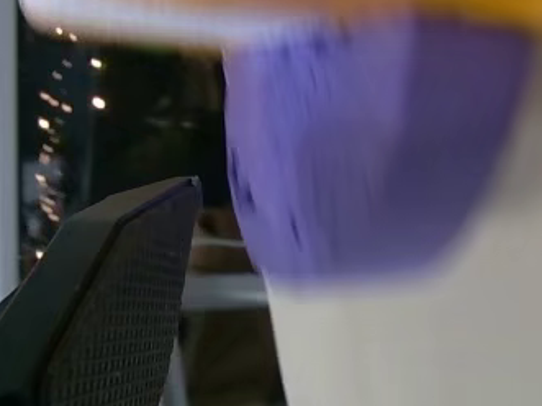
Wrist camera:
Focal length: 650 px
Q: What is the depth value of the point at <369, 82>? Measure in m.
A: Depth: 0.137 meters.
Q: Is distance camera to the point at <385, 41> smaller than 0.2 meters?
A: Yes.
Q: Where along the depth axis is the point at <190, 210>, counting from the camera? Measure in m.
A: I'd estimate 0.100 meters.
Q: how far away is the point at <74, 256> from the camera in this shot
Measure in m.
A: 0.075 meters or so.
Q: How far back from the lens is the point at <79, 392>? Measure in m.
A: The depth is 0.068 meters.
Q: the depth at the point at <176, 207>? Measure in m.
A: The camera is 0.095 meters from the point at <176, 207>.
